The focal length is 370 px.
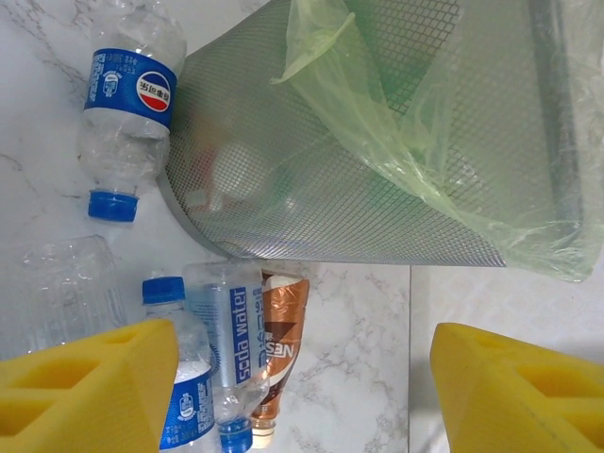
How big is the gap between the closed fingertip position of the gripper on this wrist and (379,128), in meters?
0.114

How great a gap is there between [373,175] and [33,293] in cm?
22.1

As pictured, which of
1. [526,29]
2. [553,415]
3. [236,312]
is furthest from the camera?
[236,312]

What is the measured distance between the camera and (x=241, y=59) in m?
0.240

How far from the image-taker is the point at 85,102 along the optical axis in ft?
0.819

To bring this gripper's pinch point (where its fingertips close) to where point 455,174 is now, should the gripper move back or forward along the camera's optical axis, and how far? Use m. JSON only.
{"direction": "forward", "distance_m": 0.069}

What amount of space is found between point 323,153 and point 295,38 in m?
0.061

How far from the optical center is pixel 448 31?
0.443ft

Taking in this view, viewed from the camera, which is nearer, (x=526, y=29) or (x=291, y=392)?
(x=526, y=29)

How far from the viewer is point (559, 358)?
0.234 ft

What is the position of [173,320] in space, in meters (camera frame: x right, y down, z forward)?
(-0.093, 0.070, 0.268)

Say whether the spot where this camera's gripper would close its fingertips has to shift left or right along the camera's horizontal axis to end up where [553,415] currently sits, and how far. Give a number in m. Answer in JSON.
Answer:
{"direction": "right", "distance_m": 0.037}

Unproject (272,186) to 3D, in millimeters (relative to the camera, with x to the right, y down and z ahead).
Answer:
(-19, -25, 244)

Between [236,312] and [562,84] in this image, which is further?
[236,312]

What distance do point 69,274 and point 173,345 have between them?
0.597 feet

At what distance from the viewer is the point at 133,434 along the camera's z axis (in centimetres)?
7.4

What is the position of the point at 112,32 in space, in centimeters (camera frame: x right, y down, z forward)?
(-12.6, -12.9, 24.5)

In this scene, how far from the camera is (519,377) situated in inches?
2.62

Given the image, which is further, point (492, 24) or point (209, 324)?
point (209, 324)

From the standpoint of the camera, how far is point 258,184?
250mm

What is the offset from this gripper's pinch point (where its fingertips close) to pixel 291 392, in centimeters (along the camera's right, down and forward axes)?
(-1.2, 16.6, 33.5)

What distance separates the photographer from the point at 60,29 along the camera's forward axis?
0.261 m

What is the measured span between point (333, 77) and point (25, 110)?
0.671 ft

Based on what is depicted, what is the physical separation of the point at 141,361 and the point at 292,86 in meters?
0.170

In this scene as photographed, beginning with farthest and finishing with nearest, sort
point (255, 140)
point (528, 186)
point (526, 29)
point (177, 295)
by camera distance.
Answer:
point (177, 295)
point (255, 140)
point (528, 186)
point (526, 29)

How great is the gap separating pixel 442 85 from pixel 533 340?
2.263 ft

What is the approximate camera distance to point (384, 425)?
61.9 cm
